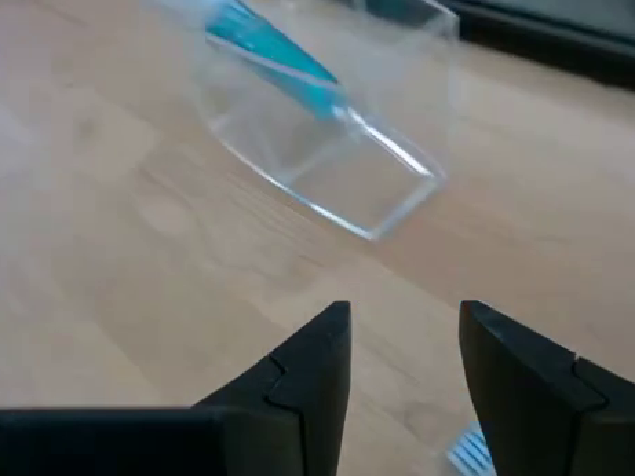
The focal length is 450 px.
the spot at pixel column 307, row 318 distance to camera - 180 millimeters
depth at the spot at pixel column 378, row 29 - 297 millimeters
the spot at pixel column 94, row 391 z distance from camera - 181 millimeters
